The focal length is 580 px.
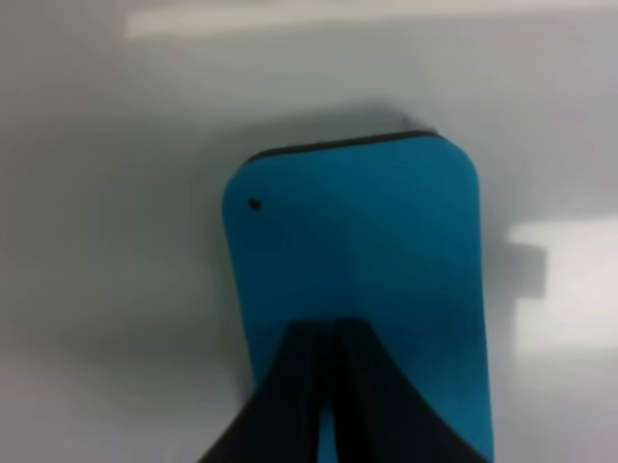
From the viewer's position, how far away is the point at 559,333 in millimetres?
131

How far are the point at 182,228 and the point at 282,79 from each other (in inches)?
1.47

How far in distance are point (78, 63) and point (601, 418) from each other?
138mm

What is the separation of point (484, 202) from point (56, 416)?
109 mm

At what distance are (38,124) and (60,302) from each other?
4.0cm

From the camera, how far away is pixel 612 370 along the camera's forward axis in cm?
13.3

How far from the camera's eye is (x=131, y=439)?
0.138m

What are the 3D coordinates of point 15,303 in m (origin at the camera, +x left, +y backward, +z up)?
(0.064, -0.129, -0.015)

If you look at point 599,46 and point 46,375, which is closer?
point 599,46

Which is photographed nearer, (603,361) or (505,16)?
(505,16)

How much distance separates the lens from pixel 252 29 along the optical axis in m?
0.112

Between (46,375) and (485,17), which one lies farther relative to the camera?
(46,375)

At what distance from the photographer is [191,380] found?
0.136 m

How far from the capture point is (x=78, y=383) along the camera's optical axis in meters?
0.137

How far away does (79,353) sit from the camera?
135mm

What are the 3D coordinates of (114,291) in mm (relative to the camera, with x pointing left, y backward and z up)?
(42, -128, -12)

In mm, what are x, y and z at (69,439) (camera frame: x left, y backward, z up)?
(56, -139, -48)

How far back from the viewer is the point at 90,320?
133 millimetres

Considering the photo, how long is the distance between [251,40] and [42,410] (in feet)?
0.317

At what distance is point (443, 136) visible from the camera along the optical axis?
118 millimetres

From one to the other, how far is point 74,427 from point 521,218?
0.113m
